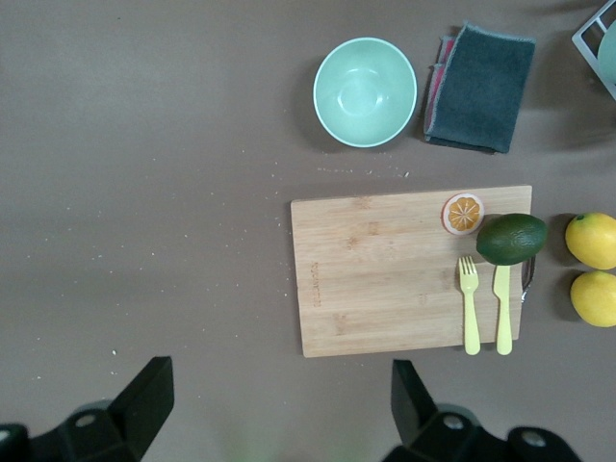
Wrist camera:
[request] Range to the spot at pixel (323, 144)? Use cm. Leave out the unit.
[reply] 49.0
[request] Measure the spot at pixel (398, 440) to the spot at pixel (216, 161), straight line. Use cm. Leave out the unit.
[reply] 53.5
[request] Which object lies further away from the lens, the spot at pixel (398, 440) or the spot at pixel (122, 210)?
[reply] spot at pixel (398, 440)
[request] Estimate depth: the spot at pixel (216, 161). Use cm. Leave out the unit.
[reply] 49.2
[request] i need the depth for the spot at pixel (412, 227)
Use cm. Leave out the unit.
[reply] 51.0
